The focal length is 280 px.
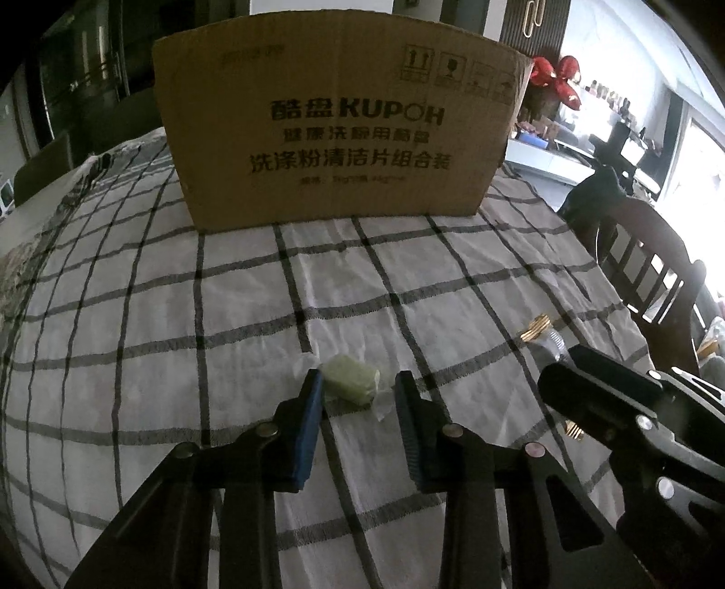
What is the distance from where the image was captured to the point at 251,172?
150mm

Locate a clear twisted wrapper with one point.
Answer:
[351,385]

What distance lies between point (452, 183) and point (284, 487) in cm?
20.9

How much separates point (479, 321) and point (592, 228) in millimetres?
315

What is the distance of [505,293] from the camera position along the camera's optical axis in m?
0.173

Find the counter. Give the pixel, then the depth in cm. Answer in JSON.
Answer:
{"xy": [136, 345], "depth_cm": 12.7}

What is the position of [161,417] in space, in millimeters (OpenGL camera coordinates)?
(-99, -55, -107)

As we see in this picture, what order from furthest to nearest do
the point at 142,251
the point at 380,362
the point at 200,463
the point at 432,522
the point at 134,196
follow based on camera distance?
the point at 134,196 → the point at 142,251 → the point at 380,362 → the point at 432,522 → the point at 200,463

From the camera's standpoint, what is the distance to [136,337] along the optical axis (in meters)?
0.129

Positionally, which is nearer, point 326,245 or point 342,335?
point 342,335

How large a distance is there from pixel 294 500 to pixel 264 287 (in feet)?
0.384

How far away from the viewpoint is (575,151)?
1893 mm

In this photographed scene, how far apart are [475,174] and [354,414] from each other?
183 mm

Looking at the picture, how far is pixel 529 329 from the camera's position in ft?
0.333

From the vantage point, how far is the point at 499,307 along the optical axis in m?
0.165

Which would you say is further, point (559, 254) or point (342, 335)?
point (559, 254)

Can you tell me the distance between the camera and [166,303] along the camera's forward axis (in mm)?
145

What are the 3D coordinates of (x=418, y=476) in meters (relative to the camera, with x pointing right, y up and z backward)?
(0.017, -0.048, -0.068)

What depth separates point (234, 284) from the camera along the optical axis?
0.519ft
